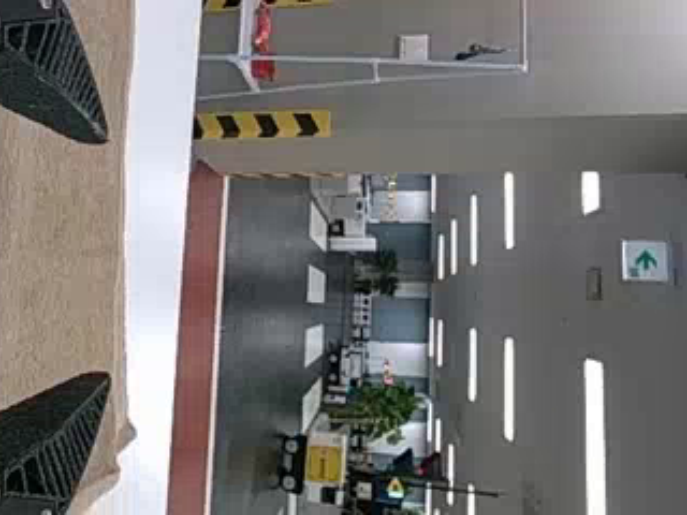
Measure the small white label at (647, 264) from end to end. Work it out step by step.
True span ≈ 21.9 cm
Edges: (647, 241), (647, 280)
Span in the image = 280 − 241 = 39 px
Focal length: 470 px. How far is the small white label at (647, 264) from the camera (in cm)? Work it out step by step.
Depth = focal length × true span ÷ span in the image = 470 × 21.9 ÷ 39 = 263.9 cm
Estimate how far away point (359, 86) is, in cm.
208.6
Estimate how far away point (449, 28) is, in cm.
205.3
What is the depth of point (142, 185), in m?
0.48
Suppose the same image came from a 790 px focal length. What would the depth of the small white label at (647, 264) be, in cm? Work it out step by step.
Depth = focal length × true span ÷ span in the image = 790 × 21.9 ÷ 39 = 443.6 cm
